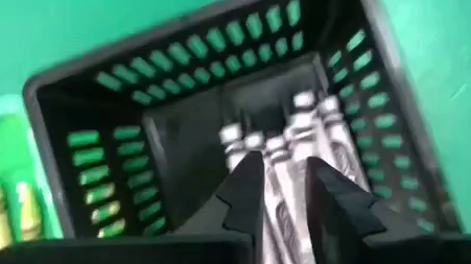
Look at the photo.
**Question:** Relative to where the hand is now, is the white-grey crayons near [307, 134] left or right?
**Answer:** The white-grey crayons near [307, 134]? right.

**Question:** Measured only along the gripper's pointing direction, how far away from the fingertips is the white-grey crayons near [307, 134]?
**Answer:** 0.031 meters or so.

